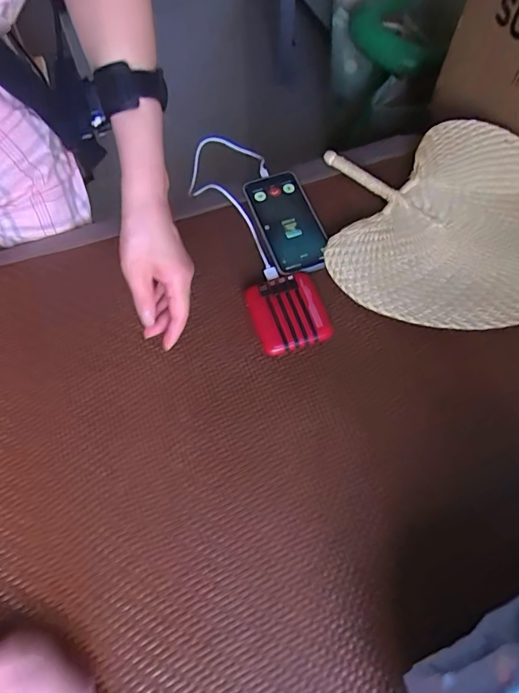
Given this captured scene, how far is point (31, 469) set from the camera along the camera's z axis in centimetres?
45.8

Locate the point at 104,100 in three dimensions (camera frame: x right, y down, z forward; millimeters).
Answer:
(-131, -209, 376)

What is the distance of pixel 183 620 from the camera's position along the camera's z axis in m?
0.396

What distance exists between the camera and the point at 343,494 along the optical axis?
454 mm

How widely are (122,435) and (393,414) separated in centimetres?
31.3

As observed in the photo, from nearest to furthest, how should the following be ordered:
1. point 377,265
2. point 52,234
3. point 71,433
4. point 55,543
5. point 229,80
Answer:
point 55,543 → point 71,433 → point 377,265 → point 52,234 → point 229,80

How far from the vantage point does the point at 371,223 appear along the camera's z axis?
1.883 ft

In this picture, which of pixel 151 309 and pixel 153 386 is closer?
pixel 151 309

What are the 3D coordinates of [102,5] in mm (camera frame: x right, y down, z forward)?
(-126, -272, 354)

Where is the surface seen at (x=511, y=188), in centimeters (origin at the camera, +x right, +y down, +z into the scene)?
(33.4, -20.9, 58.6)

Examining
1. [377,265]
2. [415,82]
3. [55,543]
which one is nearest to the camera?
[55,543]

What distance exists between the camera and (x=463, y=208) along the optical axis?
58.6 centimetres

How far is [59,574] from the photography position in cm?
41.4

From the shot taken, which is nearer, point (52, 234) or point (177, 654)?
point (177, 654)

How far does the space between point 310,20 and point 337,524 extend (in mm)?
1494

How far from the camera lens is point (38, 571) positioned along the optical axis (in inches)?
16.36

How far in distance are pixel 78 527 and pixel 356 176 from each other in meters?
0.539

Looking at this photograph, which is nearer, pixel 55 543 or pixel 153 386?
pixel 55 543

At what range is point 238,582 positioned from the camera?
41.5cm

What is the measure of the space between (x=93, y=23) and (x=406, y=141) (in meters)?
0.451

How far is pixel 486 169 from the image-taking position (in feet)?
1.964

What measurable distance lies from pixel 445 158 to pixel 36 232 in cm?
56.8

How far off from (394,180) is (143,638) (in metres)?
0.610
